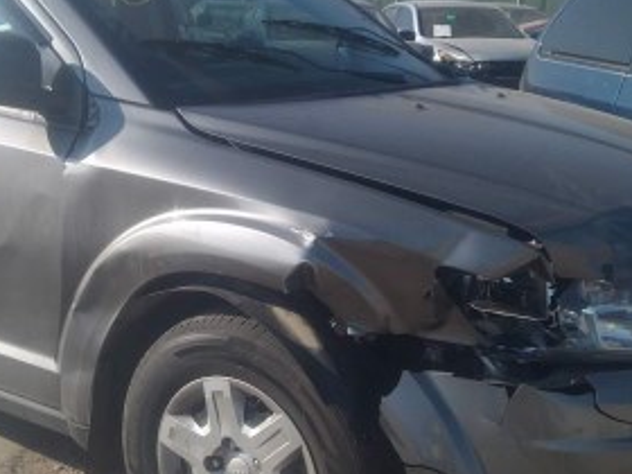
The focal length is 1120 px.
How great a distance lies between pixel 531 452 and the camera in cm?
239

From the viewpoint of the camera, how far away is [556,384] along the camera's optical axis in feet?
7.91

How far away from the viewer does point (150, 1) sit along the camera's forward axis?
11.2 feet

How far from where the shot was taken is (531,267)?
8.03ft

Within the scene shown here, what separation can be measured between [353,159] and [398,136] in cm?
25

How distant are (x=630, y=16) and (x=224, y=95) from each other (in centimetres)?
299

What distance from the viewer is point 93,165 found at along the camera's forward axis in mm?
2970

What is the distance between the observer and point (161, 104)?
118 inches

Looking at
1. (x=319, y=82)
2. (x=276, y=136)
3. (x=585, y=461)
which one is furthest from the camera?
(x=319, y=82)

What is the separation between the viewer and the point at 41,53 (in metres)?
3.10

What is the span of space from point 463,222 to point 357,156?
37 cm

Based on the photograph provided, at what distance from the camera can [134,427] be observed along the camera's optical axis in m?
2.93

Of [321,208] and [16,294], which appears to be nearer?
[321,208]

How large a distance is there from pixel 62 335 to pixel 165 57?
2.79 feet

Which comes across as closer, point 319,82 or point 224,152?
point 224,152

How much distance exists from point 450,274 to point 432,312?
9 centimetres

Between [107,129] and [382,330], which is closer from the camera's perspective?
[382,330]

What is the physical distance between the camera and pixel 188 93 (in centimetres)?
307

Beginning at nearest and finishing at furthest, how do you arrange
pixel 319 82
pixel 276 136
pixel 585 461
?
1. pixel 585 461
2. pixel 276 136
3. pixel 319 82

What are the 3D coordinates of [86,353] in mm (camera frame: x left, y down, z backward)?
(621, 315, -2982)

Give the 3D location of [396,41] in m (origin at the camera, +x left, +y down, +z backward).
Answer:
(-0.30, -0.73, -4.24)

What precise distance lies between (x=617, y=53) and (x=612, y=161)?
2657mm

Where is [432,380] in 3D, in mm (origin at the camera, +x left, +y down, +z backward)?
(-251, 312, -2459)
